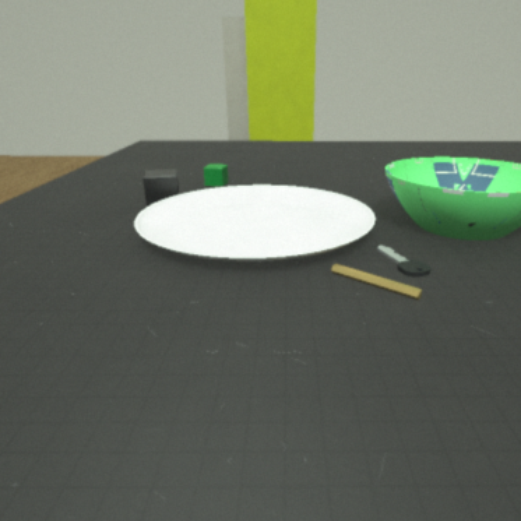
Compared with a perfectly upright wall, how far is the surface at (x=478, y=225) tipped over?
39 deg

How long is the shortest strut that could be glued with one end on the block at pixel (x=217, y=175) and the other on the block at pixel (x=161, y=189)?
5.7 cm

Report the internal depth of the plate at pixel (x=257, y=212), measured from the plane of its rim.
1.1 cm

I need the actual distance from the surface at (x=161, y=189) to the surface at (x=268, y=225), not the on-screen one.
12.5 cm

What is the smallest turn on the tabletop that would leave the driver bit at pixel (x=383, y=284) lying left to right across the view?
42 deg

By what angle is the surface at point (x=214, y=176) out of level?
89 deg

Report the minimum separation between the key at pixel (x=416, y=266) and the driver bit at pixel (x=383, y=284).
2.2 cm

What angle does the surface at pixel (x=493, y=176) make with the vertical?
29 deg

